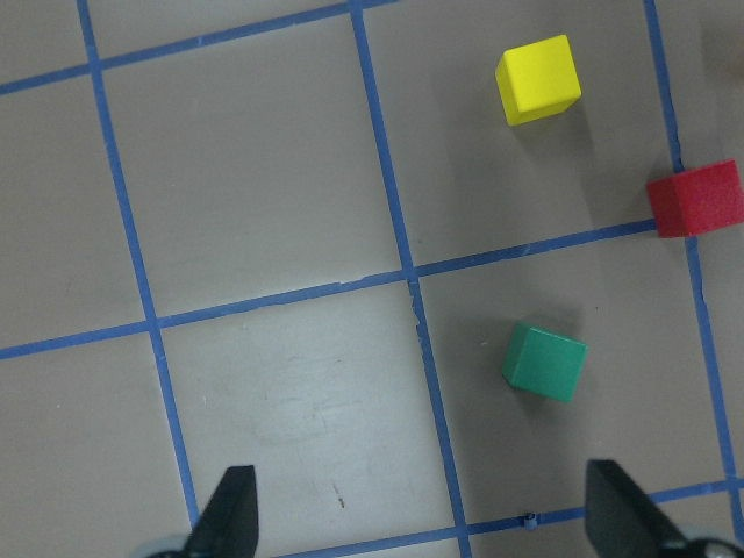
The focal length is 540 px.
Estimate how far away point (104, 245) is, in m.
0.489
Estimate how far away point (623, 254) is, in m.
0.465
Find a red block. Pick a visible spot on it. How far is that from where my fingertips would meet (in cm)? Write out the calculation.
Where the fingertips would meet: pixel (416, 474), depth ~ 16.0 cm
Red block: pixel (699, 200), depth ~ 41.3 cm
Ahead = object depth - fingertip depth = 41.3 - 16.0 = 25.3 cm
Right of the fingertips ~ 23.6 cm
Down from the fingertips ~ -11.9 cm
Distance = sqrt(ahead**2 + right**2 + down**2) = sqrt(25.3**2 + 23.6**2 + (-11.9)**2) = 36.6 cm
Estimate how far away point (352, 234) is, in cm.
47.6
